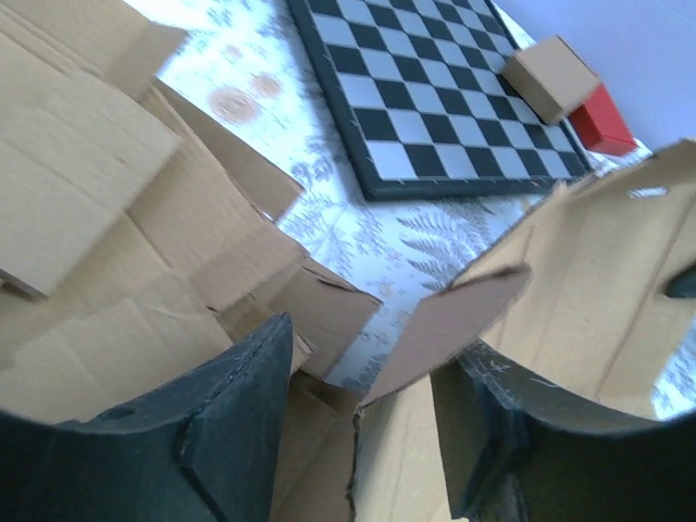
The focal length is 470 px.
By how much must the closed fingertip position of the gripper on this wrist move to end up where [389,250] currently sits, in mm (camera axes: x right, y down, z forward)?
(28, -28, 202)

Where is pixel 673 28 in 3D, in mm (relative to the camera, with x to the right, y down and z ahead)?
(421, -300, 584)

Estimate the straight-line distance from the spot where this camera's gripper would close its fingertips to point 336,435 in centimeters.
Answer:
10.3

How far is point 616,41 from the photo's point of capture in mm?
623

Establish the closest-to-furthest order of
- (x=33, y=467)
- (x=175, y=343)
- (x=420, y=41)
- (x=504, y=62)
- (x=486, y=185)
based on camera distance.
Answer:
(x=33, y=467)
(x=175, y=343)
(x=486, y=185)
(x=420, y=41)
(x=504, y=62)

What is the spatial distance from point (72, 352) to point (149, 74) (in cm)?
12.5

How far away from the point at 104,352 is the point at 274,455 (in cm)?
7.6

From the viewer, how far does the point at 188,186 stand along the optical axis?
21.7 cm

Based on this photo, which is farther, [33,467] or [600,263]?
[600,263]

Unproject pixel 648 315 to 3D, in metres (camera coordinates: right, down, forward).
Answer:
(0.205, 0.037, 0.308)

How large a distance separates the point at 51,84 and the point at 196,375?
0.186 m

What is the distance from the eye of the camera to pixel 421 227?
378mm

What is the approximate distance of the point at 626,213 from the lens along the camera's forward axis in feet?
0.830

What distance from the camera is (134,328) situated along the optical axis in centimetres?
16.5

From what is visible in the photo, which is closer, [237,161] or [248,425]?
[248,425]

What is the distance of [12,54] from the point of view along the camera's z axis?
0.696 ft

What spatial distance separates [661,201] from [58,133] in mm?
301

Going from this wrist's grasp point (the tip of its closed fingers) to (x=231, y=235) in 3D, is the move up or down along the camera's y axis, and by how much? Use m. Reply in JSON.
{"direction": "up", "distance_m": 0.032}

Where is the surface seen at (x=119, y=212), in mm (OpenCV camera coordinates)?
(-94, -20, 196)

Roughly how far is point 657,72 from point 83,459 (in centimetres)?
77.9

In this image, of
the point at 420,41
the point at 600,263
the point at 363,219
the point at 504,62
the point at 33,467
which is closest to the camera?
the point at 33,467

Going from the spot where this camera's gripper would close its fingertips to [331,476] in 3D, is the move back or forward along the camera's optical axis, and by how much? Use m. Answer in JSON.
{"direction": "forward", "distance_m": 0.065}

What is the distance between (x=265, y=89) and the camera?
37.3cm

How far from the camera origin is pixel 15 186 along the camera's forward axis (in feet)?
0.596

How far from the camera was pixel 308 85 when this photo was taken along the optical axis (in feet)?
1.307

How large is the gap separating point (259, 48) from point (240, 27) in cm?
2.4
